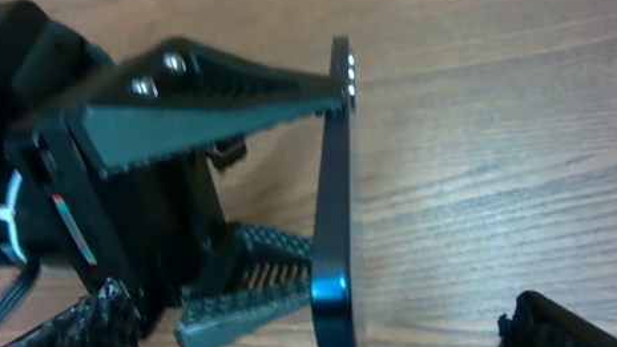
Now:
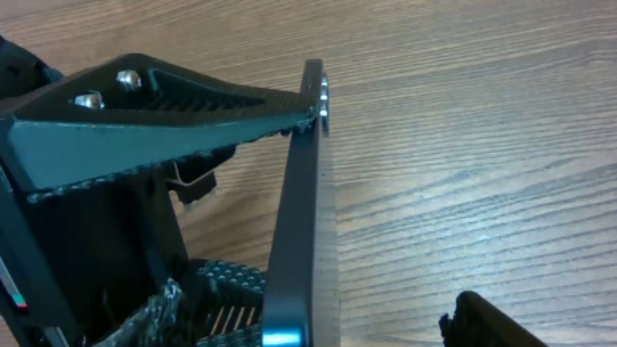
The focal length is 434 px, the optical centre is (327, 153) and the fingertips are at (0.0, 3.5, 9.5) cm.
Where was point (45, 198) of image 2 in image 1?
[114, 175]
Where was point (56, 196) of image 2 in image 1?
[122, 172]
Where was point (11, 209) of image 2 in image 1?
[84, 183]
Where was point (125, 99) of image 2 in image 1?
[173, 82]
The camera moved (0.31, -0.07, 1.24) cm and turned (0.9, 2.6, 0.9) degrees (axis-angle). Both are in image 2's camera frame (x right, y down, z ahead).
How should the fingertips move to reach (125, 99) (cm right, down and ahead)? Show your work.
Same point in image 1: (173, 82)
Lens distortion: small
With the camera's turn undone = (173, 82) rotated by (-0.9, -2.6, -0.9) degrees = (150, 90)
Shift in x = 150 - 125 = 25 px
Pixels from centre = 150 - 327 = -177 px
Depth = (focal length * move right - pixels from centre * move ahead) / shift = (434 * 0.31 - (-177) * 1.24) / 25 = (134.54 - (-219.48)) / 25 = 354.02 / 25 = 14.2 cm
Right of the camera = (x - centre x) * depth / focal length = (125 - 327) * 14.2 / 434 = -6.6 cm
Down from the camera = (y - centre y) * depth / focal length = (99 - 153) * 14.2 / 434 = -1.8 cm
From the fingertips = (right, down, depth) - fingertips = (-6.6, -1.8, 14.2) - (0.0, 3.5, 9.5) = (-6.6, -5.3, 4.7) cm
Would the fingertips close on that exact spot? no
